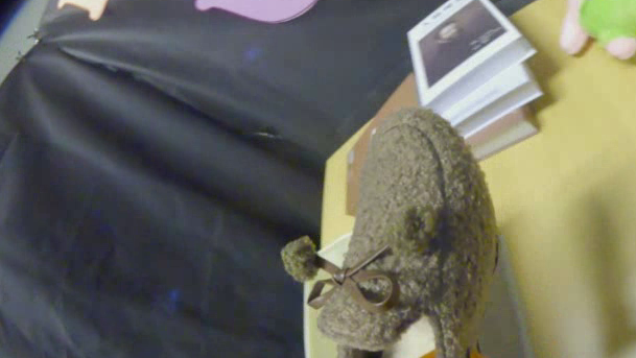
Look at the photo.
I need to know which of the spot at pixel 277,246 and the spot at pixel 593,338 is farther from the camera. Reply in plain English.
The spot at pixel 277,246 is further away.
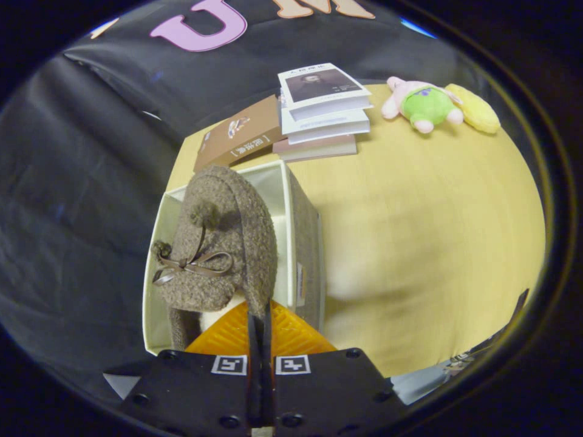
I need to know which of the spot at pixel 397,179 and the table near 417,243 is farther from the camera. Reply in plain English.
The spot at pixel 397,179 is further away.
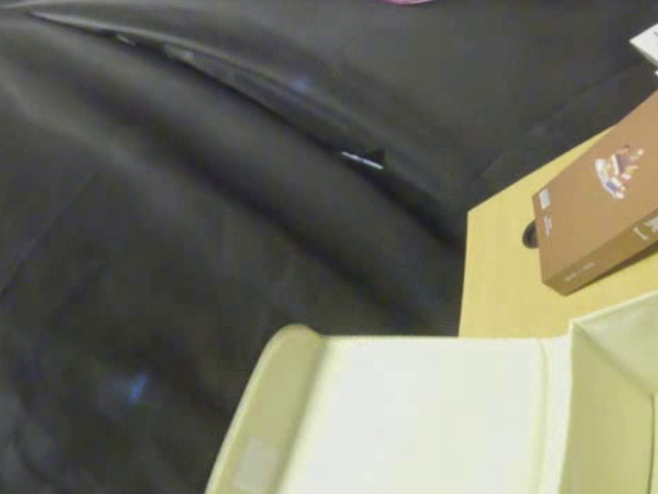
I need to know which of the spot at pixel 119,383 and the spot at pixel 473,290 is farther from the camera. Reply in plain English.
The spot at pixel 473,290 is further away.
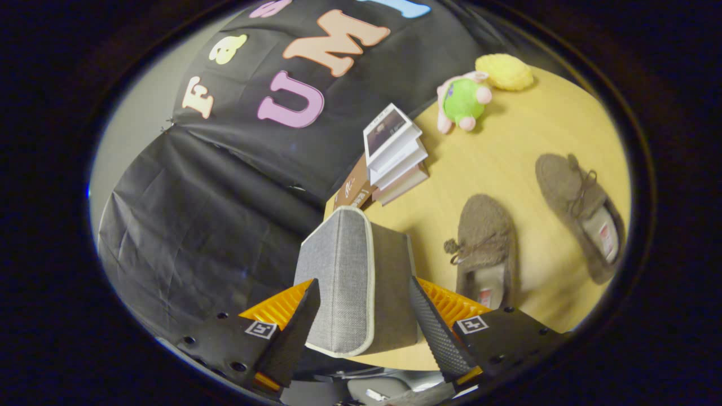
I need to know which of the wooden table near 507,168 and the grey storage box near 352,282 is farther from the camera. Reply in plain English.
The wooden table is further away.
